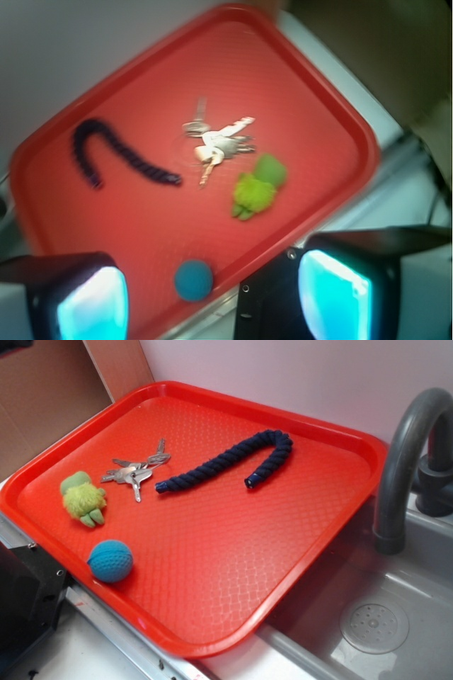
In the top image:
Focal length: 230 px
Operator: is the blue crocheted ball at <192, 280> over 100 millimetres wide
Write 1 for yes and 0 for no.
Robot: 0
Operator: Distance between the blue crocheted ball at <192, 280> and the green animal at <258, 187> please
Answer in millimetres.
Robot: 118 millimetres
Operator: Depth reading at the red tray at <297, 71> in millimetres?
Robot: 286 millimetres
